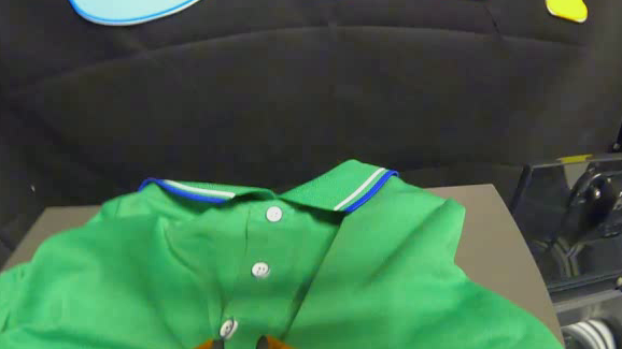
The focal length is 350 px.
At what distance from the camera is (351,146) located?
2.507ft

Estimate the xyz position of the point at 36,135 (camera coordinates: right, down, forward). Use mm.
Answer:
(-656, -127, 664)

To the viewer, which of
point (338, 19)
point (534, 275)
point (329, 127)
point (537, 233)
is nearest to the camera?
point (534, 275)

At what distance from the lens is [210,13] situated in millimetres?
560

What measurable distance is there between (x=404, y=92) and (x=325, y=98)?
0.16m

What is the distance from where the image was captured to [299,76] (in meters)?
0.66

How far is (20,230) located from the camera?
781 millimetres

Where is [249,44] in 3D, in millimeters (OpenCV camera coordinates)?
(-104, -279, 608)

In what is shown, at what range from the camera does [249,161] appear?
30.29 inches

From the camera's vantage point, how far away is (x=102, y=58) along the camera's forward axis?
1.907ft

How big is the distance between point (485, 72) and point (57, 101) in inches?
36.75

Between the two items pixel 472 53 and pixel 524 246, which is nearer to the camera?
pixel 524 246

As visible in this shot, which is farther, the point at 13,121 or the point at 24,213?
the point at 24,213

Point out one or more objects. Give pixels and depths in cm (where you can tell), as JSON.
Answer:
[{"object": "shirt", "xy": [147, 307]}, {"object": "grey table", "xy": [491, 243], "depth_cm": 20.5}]

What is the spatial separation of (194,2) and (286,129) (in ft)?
1.14

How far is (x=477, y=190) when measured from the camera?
0.25m

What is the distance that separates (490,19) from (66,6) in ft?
2.76

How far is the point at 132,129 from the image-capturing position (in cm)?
69.2
